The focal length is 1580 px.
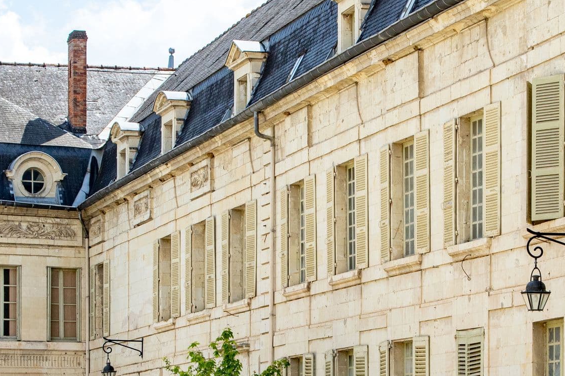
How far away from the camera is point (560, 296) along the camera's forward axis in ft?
52.9

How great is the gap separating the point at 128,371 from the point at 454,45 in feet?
46.7

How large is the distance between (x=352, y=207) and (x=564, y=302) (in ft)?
19.6

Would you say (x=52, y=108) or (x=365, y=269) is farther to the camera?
(x=52, y=108)

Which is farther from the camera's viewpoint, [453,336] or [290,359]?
[290,359]

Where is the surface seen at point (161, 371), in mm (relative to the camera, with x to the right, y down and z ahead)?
(-2223, 3368, 28874)

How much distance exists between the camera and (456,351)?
18.2 meters

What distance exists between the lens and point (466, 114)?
59.9ft

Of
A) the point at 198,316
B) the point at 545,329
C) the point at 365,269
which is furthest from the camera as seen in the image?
the point at 198,316

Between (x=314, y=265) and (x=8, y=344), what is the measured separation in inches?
489

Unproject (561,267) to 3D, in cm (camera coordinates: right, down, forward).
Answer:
(285, 81, 1613)

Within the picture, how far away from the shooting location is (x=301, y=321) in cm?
2269

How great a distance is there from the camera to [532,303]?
14.9 m

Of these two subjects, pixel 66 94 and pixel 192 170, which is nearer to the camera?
pixel 192 170

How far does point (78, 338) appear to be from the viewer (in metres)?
33.7

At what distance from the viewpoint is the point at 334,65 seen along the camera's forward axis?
21227 mm

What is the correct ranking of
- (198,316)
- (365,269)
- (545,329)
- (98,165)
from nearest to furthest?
1. (545,329)
2. (365,269)
3. (198,316)
4. (98,165)

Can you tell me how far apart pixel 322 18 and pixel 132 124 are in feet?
30.1

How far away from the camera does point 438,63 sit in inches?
748

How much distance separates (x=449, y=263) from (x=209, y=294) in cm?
883

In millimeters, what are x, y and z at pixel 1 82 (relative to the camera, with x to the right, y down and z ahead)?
(-6517, -2443, 36670)

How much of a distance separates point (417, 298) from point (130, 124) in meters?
13.7

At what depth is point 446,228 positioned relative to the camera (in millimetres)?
18495
